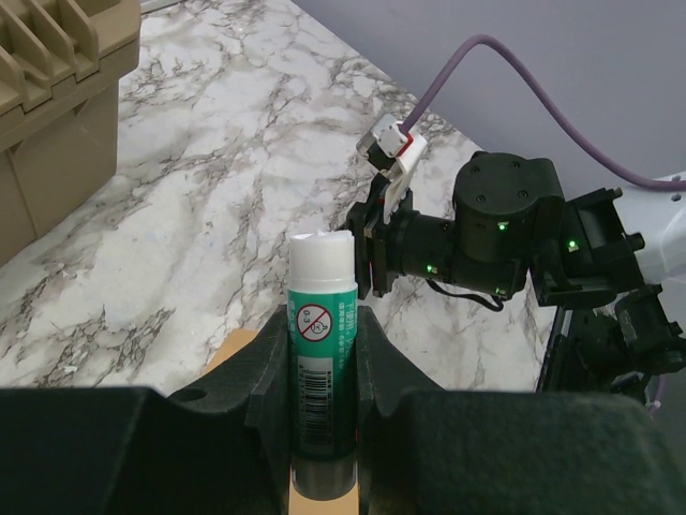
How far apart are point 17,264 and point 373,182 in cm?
31.5

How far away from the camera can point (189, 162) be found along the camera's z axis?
47.7 centimetres

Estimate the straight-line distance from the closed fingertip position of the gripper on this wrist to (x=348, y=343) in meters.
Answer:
0.04

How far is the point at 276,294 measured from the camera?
1.434ft

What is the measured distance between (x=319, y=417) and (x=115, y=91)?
34.4 cm

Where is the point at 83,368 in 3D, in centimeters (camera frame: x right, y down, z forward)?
(-21.3, 8.5, 33.6)

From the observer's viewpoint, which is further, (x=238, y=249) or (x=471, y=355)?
(x=471, y=355)

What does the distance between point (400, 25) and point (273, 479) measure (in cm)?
75.7

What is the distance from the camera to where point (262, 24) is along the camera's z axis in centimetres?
66.6

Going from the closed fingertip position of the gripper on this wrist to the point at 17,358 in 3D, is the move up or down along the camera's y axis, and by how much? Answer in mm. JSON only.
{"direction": "down", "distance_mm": 56}

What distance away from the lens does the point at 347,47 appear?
2.387 ft

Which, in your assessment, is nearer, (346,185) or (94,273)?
(94,273)

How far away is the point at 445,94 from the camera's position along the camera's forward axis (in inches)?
28.77

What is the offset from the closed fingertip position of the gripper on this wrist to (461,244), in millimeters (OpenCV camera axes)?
(95, -33, 174)

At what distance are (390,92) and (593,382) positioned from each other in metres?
0.54

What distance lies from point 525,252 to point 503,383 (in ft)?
0.78

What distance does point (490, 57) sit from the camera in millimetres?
663

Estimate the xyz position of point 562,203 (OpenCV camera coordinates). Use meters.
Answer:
(0.145, -0.040, 0.280)

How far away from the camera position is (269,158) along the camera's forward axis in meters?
0.53

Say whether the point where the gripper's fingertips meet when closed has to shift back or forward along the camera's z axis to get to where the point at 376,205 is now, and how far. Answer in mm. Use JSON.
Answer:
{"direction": "forward", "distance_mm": 209}

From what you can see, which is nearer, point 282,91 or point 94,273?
point 94,273

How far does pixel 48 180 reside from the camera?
12.93 inches

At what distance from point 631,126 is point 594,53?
12.7 cm

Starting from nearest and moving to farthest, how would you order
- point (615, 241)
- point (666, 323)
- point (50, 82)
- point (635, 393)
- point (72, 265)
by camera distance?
point (50, 82) → point (615, 241) → point (72, 265) → point (666, 323) → point (635, 393)

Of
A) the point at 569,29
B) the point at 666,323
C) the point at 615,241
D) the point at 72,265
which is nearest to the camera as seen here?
the point at 615,241

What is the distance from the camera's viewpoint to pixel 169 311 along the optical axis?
0.39m

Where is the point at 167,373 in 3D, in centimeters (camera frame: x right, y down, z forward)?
(-15.4, 9.5, 35.9)
